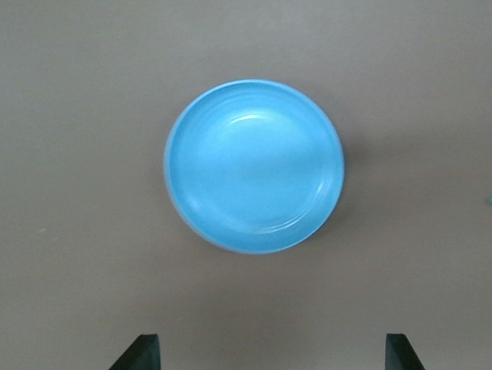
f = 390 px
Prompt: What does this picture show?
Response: A shallow, round blue plate sits on a plain grey-brown surface, with two dark gripper tips showing at the bottom edge.

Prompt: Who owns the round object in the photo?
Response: Can't tell from the photo

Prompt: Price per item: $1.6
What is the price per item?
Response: The price per item is $1.6.

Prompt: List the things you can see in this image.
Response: A blue plate, a grey-brown surface, two dark gripper tips and a tiny greenish bit at the right edge.

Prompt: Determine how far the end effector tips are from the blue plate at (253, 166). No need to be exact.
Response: 301 mm

